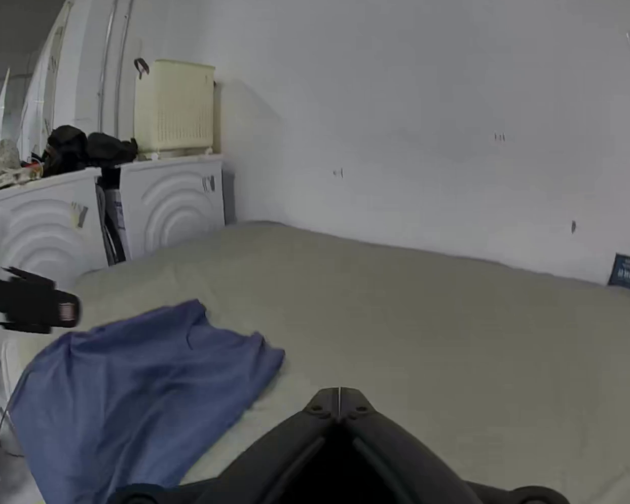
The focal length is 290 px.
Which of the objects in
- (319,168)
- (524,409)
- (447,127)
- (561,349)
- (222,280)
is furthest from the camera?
(319,168)

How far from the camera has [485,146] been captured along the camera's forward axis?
0.871 metres

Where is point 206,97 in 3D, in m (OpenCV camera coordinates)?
(-0.577, -0.804, 1.310)

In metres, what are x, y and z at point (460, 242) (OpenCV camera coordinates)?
(0.554, -0.042, 1.003)

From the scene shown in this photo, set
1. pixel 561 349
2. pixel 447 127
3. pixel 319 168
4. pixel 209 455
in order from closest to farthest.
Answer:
pixel 209 455
pixel 561 349
pixel 447 127
pixel 319 168

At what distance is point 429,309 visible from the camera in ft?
1.940

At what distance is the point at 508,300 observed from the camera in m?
0.617

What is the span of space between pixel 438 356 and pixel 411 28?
1150 millimetres

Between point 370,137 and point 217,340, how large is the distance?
3.113 feet

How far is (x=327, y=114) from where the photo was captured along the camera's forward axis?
1148 millimetres

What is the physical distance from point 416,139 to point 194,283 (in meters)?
0.904

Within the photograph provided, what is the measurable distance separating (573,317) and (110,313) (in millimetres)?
1119

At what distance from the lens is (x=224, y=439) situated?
0.292 meters

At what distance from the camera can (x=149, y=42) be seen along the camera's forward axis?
4.845 ft

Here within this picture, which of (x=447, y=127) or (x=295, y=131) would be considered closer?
(x=447, y=127)

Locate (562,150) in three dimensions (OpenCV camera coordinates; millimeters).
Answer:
(858, -374, 719)

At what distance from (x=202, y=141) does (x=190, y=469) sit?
144.6 cm

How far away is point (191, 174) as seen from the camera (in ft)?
3.964

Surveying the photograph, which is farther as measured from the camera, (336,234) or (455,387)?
(336,234)

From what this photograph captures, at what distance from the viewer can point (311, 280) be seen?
739mm

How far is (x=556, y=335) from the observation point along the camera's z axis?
44.9 centimetres

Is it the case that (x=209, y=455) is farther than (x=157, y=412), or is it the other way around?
(x=157, y=412)

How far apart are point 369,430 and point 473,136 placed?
42.79 inches
